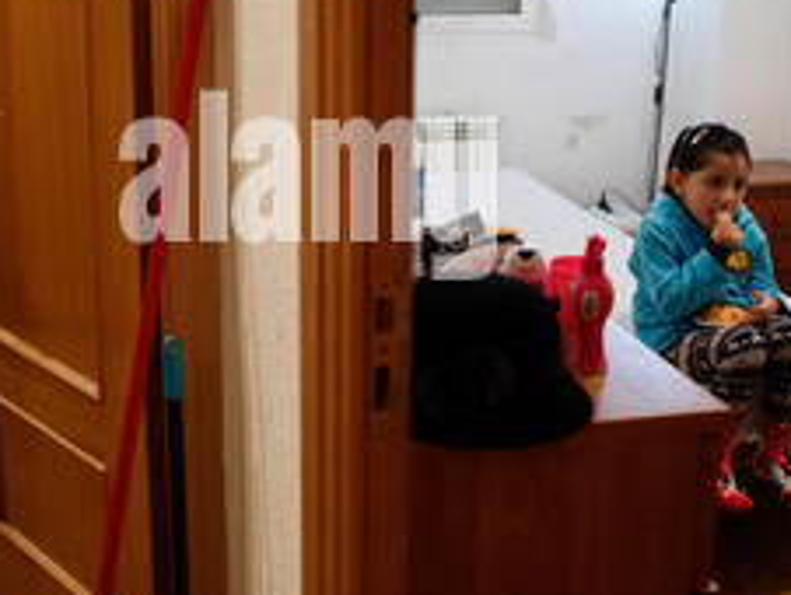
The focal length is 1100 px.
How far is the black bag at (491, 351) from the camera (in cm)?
150.6
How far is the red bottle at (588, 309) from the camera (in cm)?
168.5
